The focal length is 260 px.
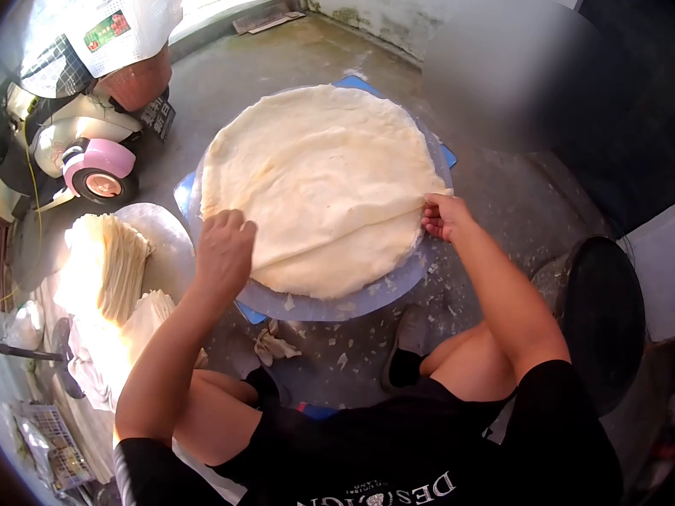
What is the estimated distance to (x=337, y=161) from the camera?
0.534 meters

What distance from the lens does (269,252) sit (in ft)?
1.558

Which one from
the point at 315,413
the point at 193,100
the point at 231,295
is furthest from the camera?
the point at 193,100

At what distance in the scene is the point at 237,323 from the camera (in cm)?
76.7

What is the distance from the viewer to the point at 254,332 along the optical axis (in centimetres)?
77.2

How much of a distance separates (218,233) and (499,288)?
39.3 cm

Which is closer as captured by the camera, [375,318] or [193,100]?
[375,318]

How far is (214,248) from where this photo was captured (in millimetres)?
330

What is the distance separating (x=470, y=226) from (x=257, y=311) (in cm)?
41.2

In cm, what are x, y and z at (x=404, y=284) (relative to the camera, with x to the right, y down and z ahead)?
(13.1, 6.2, 50.1)

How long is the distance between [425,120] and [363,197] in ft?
2.370

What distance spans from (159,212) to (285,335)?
510 millimetres

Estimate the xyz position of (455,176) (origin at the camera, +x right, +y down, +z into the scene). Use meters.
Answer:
(0.465, -0.300, 0.939)

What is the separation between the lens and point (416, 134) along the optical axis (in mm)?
547

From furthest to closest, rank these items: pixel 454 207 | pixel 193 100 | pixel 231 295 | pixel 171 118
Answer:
pixel 193 100, pixel 171 118, pixel 454 207, pixel 231 295

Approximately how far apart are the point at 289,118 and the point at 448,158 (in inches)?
15.59

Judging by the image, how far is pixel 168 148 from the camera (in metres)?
0.966

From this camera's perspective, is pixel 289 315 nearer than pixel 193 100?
Yes

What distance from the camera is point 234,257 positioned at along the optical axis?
337 mm

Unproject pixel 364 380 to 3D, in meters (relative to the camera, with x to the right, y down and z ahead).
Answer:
(0.078, 0.387, 0.729)

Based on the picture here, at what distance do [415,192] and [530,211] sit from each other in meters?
0.807

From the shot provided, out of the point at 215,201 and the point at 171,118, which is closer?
the point at 215,201

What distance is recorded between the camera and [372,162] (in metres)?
0.518
